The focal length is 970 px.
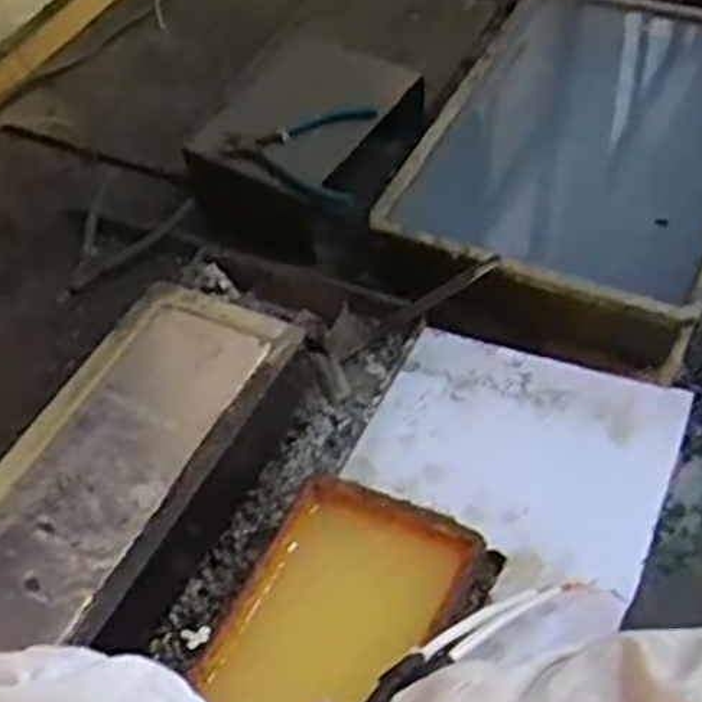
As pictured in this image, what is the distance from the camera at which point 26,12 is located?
3.888 ft

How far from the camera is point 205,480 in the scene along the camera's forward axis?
678 mm

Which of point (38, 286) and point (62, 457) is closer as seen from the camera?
point (62, 457)

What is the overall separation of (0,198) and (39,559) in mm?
545

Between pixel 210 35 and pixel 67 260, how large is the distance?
43.6 cm

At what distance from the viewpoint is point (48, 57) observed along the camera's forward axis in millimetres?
1237

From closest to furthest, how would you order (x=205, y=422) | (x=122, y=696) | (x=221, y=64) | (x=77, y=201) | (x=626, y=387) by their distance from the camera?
(x=122, y=696) < (x=205, y=422) < (x=626, y=387) < (x=77, y=201) < (x=221, y=64)

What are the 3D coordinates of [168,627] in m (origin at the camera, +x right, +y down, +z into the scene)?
(-0.129, 0.196, 0.683)

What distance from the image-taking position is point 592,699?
0.37m

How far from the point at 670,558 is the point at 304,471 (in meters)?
1.17

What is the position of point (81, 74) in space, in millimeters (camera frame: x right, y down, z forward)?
(-337, -346, 1250)

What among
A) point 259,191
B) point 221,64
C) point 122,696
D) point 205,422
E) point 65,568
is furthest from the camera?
point 221,64

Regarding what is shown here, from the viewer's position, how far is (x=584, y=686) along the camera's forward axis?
371 mm

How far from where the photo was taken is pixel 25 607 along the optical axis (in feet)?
2.01

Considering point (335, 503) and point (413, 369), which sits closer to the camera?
point (335, 503)

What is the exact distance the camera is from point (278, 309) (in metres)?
0.81

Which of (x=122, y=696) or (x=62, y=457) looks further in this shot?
(x=62, y=457)

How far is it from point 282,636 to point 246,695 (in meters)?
0.05

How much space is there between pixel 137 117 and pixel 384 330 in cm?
52.1

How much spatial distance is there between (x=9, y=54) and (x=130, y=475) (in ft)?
2.34

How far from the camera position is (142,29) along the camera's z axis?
128.5 centimetres

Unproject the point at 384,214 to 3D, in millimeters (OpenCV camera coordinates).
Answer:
(31, -122, 877)

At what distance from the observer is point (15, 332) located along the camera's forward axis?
34.11 inches
